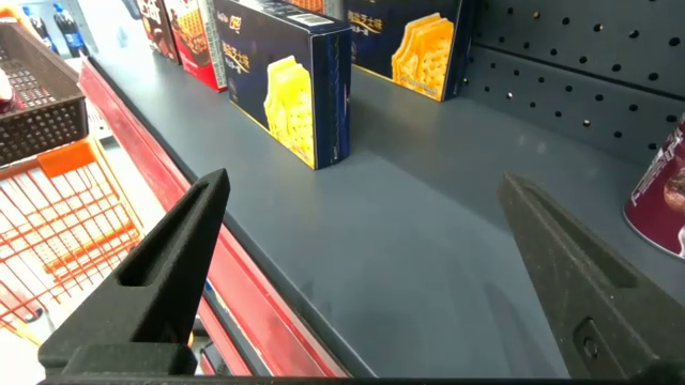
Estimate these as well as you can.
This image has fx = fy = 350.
Measured in 3D, the distance from point (452, 312) to the dark red tube near (658, 193) is 140 millimeters.
Measured from the camera, the closer of point (480, 359) and point (321, 205) is point (480, 359).
From the look of it, point (298, 281) is 187 millimeters from the camera.
From the lens, point (376, 148) is about 285 millimeters away.
The estimated depth of the dark red tube near (658, 193) from the camera is 198 millimeters.
